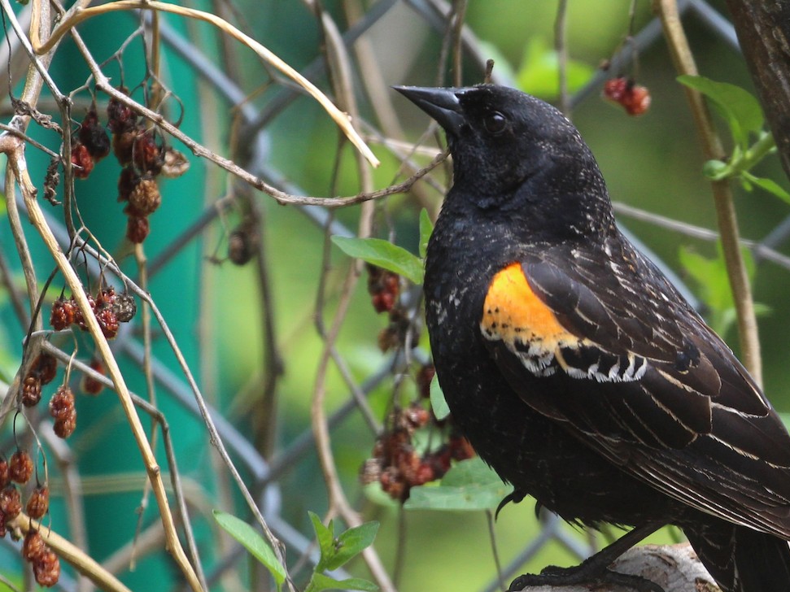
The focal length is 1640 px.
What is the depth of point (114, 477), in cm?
55.1
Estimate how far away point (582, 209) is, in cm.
47.3
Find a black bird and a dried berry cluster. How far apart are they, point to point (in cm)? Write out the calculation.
Black bird: at (611, 377), depth: about 43.4 cm
Dried berry cluster: at (132, 159), depth: about 38.7 cm
Gap in the image plane: about 12.7 cm
Depth gap = 43.4 - 38.7 = 4.7 cm
Straight-line distance = sqrt(gap in the image plane^2 + depth gap^2) = sqrt(12.7^2 + 4.7^2) = 13.5 cm
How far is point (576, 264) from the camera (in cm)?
45.5
